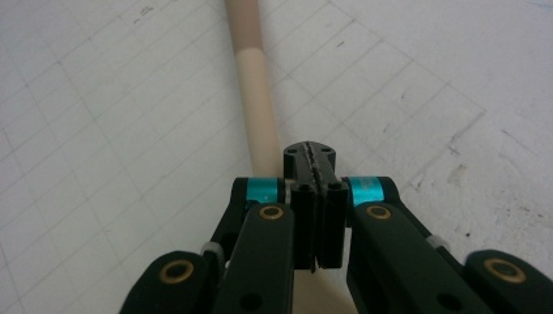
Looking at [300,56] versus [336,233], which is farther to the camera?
[300,56]

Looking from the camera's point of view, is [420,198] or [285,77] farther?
[285,77]

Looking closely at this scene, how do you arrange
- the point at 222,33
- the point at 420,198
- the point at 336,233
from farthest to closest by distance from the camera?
the point at 222,33
the point at 420,198
the point at 336,233

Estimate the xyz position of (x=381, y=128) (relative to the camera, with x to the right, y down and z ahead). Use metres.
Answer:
(0.048, -0.013, 0.129)

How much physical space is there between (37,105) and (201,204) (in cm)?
12.9

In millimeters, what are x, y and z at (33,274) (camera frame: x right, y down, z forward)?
(-116, 56, 135)

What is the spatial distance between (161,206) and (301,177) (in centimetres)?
8.4

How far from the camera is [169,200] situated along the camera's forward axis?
0.135m

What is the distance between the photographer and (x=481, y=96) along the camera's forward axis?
0.126 metres

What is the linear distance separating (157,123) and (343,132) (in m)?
0.097

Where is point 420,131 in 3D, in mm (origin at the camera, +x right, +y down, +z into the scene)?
(64, -11, 126)

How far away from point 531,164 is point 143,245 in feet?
0.556

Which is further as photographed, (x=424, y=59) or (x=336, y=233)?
(x=424, y=59)

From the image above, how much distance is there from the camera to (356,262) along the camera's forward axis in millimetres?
70

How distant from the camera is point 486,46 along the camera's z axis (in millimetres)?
134

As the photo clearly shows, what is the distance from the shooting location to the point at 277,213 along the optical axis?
68 millimetres

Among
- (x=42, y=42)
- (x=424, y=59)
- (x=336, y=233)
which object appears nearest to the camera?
(x=336, y=233)

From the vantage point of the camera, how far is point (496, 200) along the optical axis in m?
0.111

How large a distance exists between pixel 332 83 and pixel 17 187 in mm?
177

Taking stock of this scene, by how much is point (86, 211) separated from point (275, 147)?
0.102m

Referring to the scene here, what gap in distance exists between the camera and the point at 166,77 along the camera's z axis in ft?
0.527

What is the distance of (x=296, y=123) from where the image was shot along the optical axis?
137 millimetres

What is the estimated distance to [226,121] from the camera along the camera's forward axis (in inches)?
5.69
